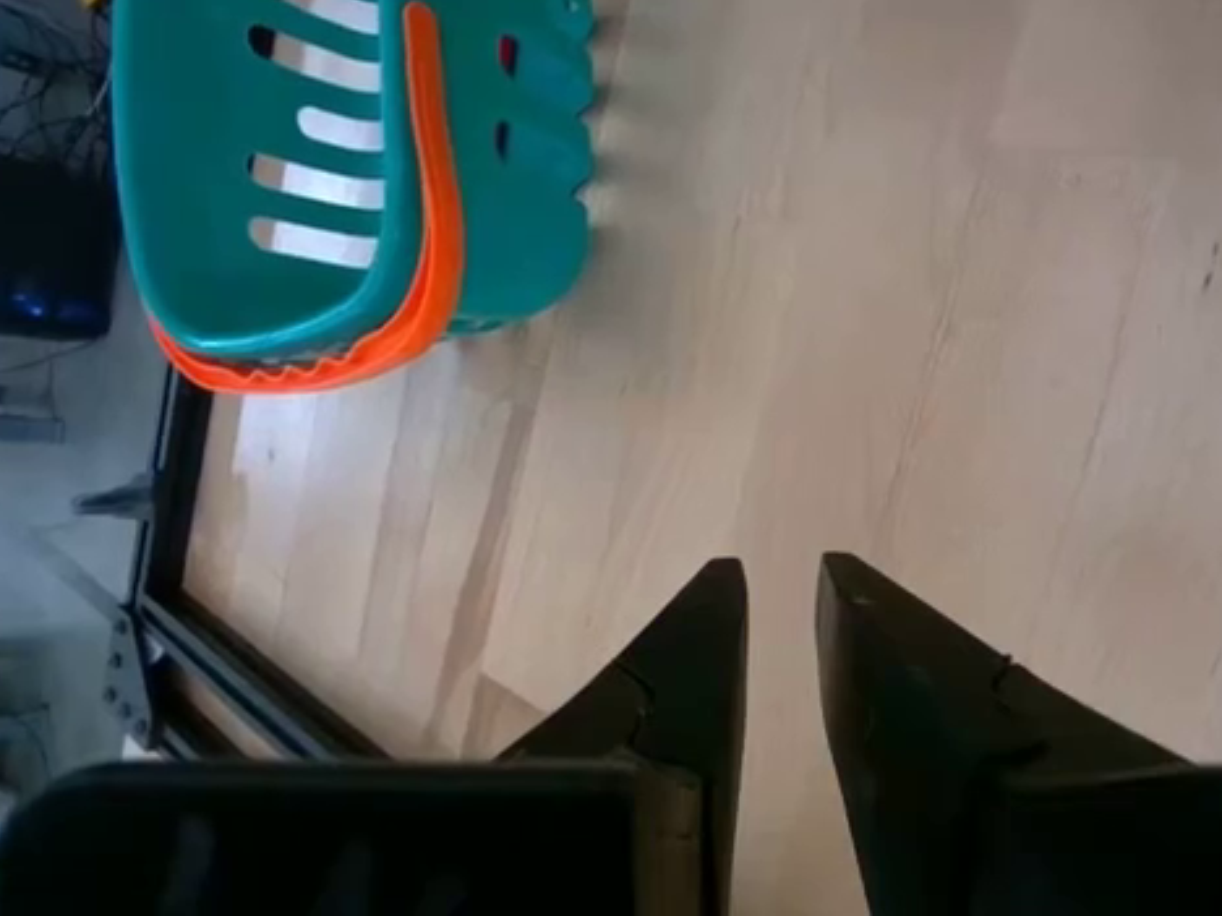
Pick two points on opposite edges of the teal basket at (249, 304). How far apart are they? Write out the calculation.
True size ≈ 16.8 cm
Opposite edges: (118, 169), (591, 169)
Size in the image = 591 - 118 = 473 px
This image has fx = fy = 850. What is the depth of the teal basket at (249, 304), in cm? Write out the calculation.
Depth = focal length × true size / size in the image = 850 × 16.8 / 473 = 30.2 cm
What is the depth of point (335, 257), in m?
0.35
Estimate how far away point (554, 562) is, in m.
0.31
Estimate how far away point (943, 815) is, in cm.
6.3
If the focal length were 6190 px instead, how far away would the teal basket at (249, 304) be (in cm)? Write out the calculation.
Depth = focal length × true size / size in the image = 6190 × 16.8 / 473 = 219.9 cm
